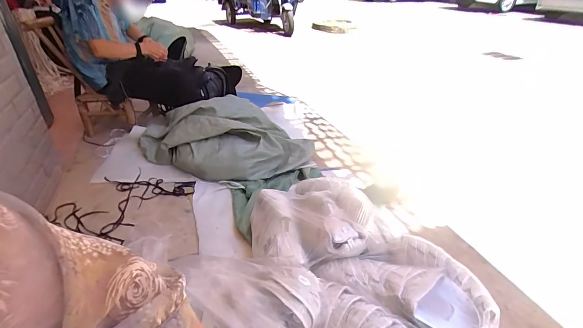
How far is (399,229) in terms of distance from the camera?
1272 mm

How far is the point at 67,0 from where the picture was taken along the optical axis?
143.7cm

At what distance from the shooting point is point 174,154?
1485mm

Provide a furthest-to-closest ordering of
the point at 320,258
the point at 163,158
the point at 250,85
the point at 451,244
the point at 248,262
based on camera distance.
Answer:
1. the point at 250,85
2. the point at 163,158
3. the point at 451,244
4. the point at 320,258
5. the point at 248,262

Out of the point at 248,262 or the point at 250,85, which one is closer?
the point at 248,262

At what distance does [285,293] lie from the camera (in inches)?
28.48

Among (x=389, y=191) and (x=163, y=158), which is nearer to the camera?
(x=389, y=191)

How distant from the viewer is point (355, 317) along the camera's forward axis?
0.74 metres

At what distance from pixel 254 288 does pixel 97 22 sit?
1.46 meters

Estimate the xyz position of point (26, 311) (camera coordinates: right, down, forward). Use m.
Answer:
(-0.155, 0.086, 0.186)

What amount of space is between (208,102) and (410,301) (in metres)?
1.26

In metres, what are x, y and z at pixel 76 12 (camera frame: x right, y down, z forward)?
(-0.981, -0.694, 1.451)

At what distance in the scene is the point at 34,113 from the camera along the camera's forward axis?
4.080 ft

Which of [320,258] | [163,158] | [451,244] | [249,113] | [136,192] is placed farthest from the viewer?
[249,113]

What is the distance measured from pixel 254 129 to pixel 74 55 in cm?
96.9

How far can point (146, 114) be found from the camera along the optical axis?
212.5 cm

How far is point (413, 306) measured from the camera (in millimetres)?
750

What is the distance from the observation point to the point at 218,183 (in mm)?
1422

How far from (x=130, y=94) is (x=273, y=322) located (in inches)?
59.70

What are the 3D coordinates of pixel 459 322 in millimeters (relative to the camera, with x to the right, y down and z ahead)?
(401, 380, 760)

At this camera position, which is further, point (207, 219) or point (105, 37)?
point (105, 37)

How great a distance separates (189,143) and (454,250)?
1163 millimetres

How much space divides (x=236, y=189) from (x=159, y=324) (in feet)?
3.75
